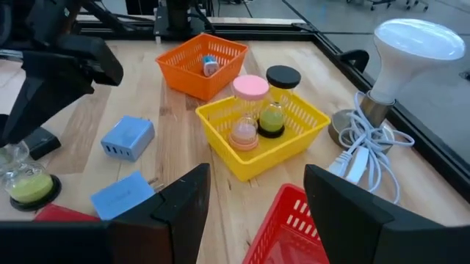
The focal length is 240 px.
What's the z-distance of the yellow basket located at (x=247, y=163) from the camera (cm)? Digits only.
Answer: 25.8
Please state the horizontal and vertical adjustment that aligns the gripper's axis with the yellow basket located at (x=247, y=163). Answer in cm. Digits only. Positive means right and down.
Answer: 0.2, 6.6
